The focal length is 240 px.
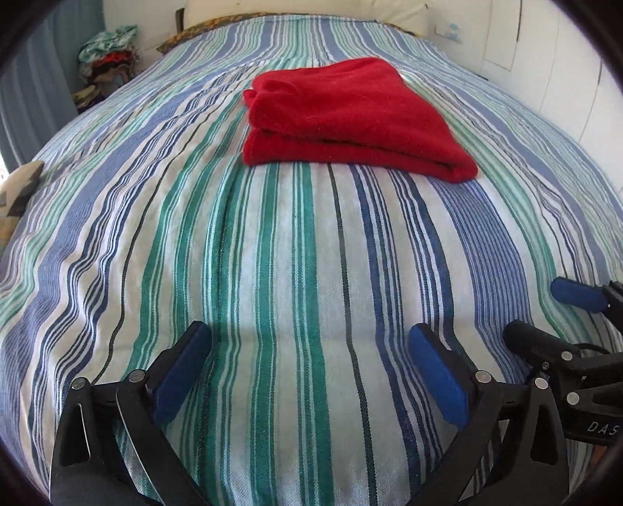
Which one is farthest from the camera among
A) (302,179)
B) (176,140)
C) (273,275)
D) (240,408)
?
(176,140)

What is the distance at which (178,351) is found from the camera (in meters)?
0.074

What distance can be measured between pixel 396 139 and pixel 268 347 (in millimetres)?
145

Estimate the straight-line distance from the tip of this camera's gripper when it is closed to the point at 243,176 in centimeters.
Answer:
9.1

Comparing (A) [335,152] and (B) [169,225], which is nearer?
(B) [169,225]

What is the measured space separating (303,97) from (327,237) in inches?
5.05

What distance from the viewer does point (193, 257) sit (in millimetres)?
102

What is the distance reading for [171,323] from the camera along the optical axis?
0.089 m

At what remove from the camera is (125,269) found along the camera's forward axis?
98 mm

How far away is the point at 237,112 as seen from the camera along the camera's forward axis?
20.3cm

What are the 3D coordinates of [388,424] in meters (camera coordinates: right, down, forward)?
(0.030, 0.061, 0.069)

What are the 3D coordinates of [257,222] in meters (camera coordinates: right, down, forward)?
(-0.024, -0.017, 0.114)

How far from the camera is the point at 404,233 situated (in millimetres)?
115

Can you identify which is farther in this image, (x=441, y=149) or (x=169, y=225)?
(x=441, y=149)

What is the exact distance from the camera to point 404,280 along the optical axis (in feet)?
0.335

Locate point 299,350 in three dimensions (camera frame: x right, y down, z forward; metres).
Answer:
(-0.003, 0.036, 0.088)

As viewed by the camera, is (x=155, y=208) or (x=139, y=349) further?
(x=155, y=208)

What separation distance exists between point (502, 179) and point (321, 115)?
161 millimetres

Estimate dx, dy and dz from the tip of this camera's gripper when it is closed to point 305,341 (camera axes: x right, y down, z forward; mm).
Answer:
(0, -2, -41)

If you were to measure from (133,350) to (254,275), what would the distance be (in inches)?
2.58

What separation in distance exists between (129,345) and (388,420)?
0.361 feet

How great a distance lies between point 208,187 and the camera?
5.07 inches

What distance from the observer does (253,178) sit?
133 millimetres

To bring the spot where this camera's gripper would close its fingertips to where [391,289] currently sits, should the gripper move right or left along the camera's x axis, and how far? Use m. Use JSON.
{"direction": "right", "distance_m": 0.037}

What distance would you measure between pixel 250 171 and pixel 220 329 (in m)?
0.093

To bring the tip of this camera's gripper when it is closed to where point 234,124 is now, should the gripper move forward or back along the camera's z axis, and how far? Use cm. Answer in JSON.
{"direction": "forward", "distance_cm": 5.2}

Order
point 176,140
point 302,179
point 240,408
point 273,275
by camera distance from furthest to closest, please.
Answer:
point 176,140 → point 302,179 → point 273,275 → point 240,408
